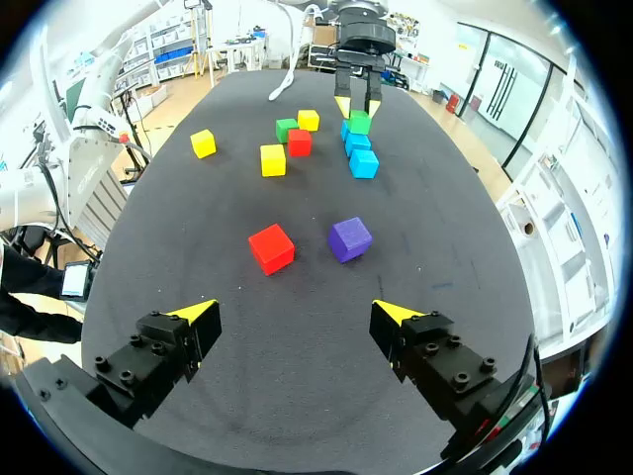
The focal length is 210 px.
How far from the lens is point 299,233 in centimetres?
22.3

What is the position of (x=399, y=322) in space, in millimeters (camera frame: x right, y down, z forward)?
(41, 39, 76)

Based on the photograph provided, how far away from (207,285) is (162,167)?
224 millimetres

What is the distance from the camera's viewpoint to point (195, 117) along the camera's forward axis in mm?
367

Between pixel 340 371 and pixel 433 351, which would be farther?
pixel 340 371

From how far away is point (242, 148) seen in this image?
0.986ft

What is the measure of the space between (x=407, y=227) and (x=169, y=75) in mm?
5045

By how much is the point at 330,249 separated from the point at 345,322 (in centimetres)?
7.5

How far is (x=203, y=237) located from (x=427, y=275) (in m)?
0.253

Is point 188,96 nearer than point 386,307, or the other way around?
point 386,307

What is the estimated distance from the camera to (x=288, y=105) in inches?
15.82

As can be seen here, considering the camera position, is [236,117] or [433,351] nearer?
[433,351]

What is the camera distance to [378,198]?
260mm

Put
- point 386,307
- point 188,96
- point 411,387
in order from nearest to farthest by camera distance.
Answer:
point 386,307 < point 411,387 < point 188,96

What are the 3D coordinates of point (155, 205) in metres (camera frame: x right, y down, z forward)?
(-0.199, -0.034, 0.231)

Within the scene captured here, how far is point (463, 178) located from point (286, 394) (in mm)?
446

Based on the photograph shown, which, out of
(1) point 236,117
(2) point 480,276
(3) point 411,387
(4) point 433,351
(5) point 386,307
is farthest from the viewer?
(1) point 236,117

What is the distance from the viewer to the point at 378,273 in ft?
0.662

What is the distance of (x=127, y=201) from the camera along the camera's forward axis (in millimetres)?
232

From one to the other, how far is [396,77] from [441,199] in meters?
4.190

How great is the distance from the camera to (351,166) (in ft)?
0.933

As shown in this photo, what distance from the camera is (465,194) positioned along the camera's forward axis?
0.948 feet

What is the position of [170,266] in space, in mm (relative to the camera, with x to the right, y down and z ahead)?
(-141, 39, 188)
